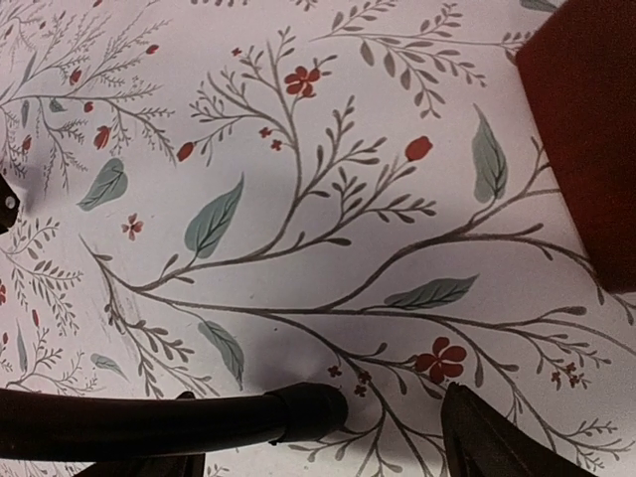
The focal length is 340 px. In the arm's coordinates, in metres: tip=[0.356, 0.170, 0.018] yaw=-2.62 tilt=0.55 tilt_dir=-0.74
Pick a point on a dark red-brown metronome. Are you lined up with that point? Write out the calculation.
Dark red-brown metronome: pixel (586, 130)
Where the gripper would land: (323, 409)
Gap right in the image: about 0.081 m
Gap up in the image: about 0.079 m
Image right, in the arm's axes = (cos(yaw), sin(yaw)) = (cos(-2.62), sin(-2.62)) = (-0.867, -0.498)
Image up, in the arm's axes = (-sin(yaw), cos(yaw)) = (0.498, -0.867)
Move = gap right * image right + gap up * image up = 0.081 * (-0.867, -0.498) + 0.079 * (0.498, -0.867) = (-0.031, -0.109) m
Target = tip + move = (0.356, 0.170) + (-0.031, -0.109) = (0.325, 0.061) m
Distance to move = sqrt((-0.031)^2 + (-0.109)^2) = 0.113 m
Lined up (within 0.02 m)? 0.113 >= 0.02, so no
